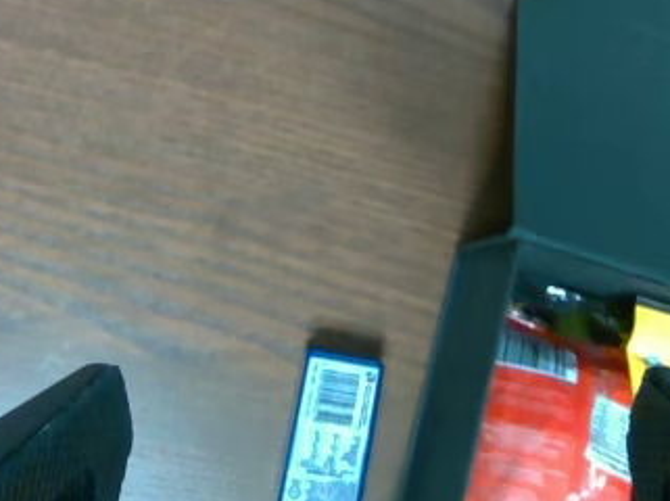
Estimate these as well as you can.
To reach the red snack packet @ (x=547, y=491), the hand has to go right.
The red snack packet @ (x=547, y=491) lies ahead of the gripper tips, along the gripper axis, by 13.5cm.
